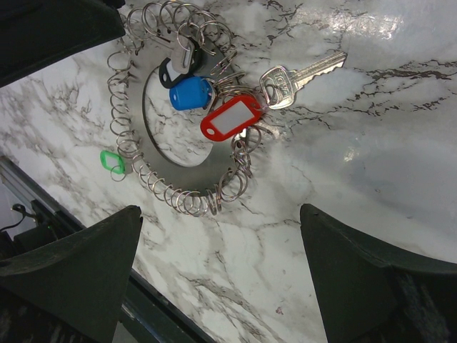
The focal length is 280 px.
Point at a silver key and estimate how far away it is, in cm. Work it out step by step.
Pixel: (284, 82)
Endpoints: (264, 92), (342, 63)
Apparent span = sqrt((342 - 264)**2 + (92 - 63)**2) = 83 px
Real span ~ 4.9 cm
Depth = focal length * real span / apparent span = 280 * 4.9 / 83 = 16.5 cm
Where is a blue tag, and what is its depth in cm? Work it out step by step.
Pixel: (189, 94)
Endpoints: (187, 78), (192, 108)
Apparent span = sqrt((192 - 187)**2 + (108 - 78)**2) = 30 px
Real span ~ 2.2 cm
Depth = focal length * real span / apparent span = 280 * 2.2 / 30 = 20.5 cm
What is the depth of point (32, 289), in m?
0.07
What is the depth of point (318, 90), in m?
0.16
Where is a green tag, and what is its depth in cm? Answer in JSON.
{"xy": [111, 161], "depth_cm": 32.3}
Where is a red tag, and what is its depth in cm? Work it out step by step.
Pixel: (240, 112)
Endpoints: (222, 105), (239, 131)
Apparent span = sqrt((239 - 222)**2 + (131 - 105)**2) = 31 px
Real span ~ 2.1 cm
Depth = focal length * real span / apparent span = 280 * 2.1 / 31 = 19.0 cm
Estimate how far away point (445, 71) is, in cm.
12.3
